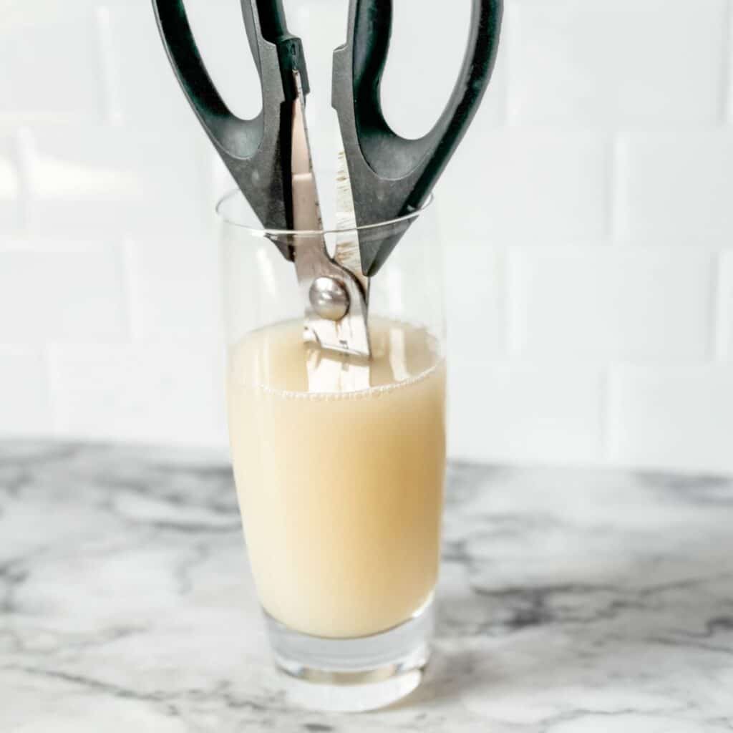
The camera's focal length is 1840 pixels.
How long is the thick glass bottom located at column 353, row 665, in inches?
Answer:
around 1.8 inches
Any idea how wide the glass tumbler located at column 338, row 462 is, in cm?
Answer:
around 6.4 centimetres
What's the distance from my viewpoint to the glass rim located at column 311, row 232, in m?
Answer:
around 0.533 metres
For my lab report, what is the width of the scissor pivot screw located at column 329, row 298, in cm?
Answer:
around 1.4 centimetres
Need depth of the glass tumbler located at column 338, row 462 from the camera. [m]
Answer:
around 0.550 metres
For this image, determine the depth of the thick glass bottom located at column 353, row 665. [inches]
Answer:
around 22.9 inches
